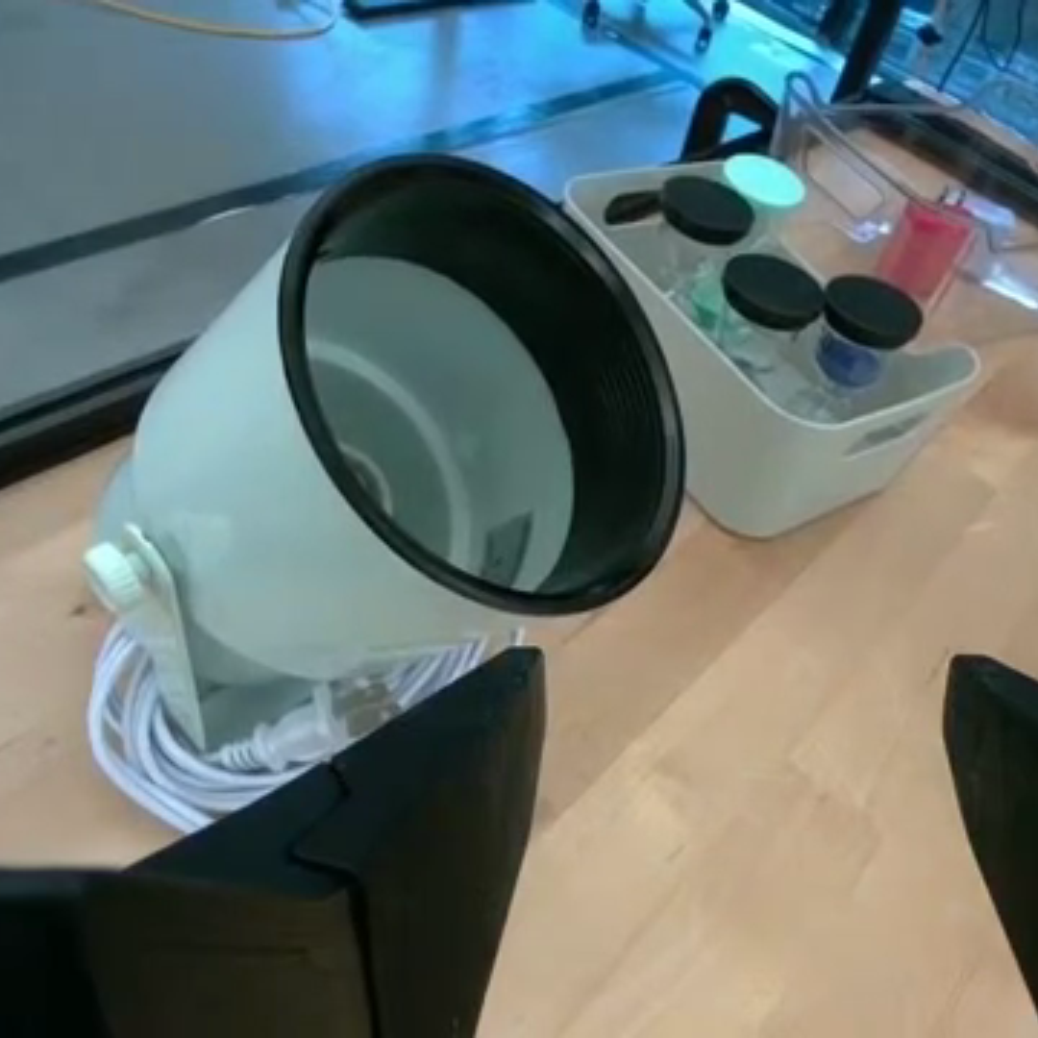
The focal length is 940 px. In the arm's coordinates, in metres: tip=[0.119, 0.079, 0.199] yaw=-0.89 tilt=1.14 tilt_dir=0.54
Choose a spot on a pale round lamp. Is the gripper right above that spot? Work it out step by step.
Pale round lamp: at (402, 465)
Going straight down, the gripper lands: below the image
Gap right in the image ≈ -0.056 m
Gap up in the image ≈ 0.158 m
Image right, in the arm's axes = (cos(yaw), sin(yaw)) = (cos(-0.89), sin(-0.89)) = (0.629, -0.777)
Image up, in the arm's axes = (-sin(yaw), cos(yaw)) = (0.777, 0.629)
Move = gap right · image right + gap up · image up = -0.056 · (0.629, -0.777) + 0.158 · (0.777, 0.629) = (0.088, 0.143) m
Goal = tip + move = (0.119, 0.079) + (0.088, 0.143) = (0.207, 0.222) m
Distance to move = √(0.088² + 0.143²) = 0.168 m
Lined up (within 0.02 m)? 0.168 ≥ 0.02, so no
